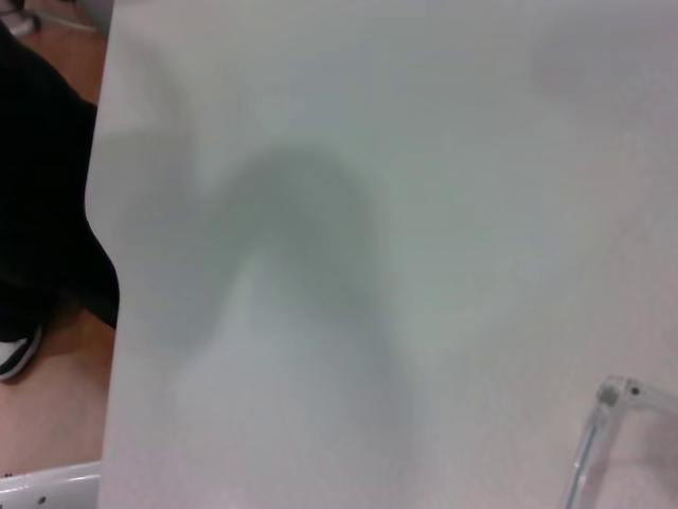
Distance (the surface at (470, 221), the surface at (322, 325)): 7 cm
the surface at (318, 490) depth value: 22 cm
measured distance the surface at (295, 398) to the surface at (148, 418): 6 cm
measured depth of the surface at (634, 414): 22 cm
